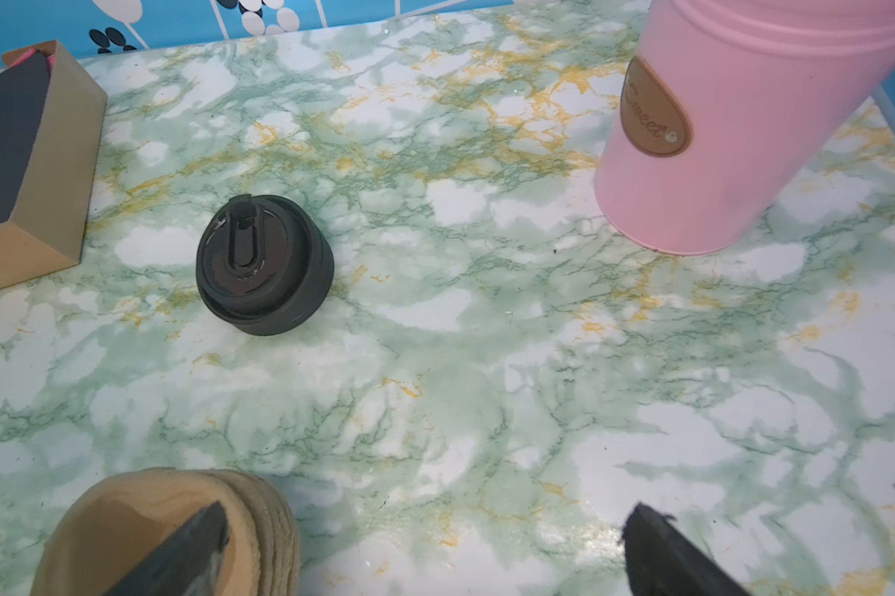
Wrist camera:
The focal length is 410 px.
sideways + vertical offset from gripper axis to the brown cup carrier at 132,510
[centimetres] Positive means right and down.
(-12.8, 7.7)
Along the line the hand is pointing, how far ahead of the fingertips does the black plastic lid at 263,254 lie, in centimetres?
18.9
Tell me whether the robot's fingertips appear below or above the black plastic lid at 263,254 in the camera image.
below
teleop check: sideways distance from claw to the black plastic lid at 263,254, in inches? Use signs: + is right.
-3.9
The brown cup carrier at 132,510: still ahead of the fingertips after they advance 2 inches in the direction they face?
yes
